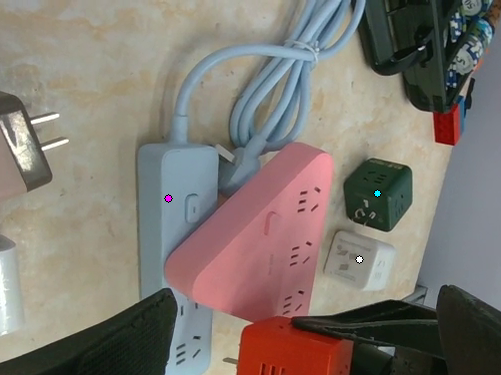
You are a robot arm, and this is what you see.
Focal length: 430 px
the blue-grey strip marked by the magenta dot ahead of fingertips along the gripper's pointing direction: 101 mm.
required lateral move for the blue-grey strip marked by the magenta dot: Left.
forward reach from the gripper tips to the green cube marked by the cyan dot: 249 mm.
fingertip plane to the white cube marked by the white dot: 205 mm.
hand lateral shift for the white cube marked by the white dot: Right: 54 mm.
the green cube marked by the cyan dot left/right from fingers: Right: 71 mm.
